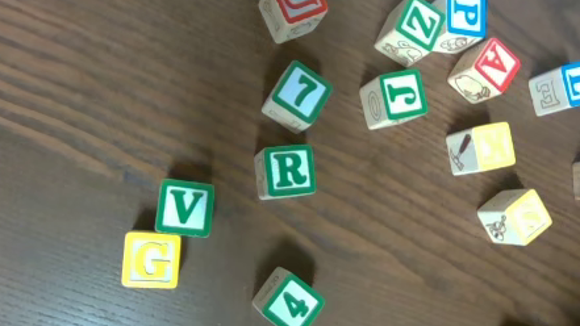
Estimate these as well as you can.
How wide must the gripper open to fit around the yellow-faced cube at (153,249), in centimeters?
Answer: It measures about 3.0 centimeters.
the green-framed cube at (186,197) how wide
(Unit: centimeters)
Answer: The green-framed cube at (186,197): about 3.1 centimeters.
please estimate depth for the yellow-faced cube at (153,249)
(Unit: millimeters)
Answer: About 237 millimeters.
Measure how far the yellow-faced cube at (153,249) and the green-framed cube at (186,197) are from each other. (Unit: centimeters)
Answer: They're about 3.4 centimeters apart.
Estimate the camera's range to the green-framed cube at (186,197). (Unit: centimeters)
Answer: I'd say 24.2 centimeters.
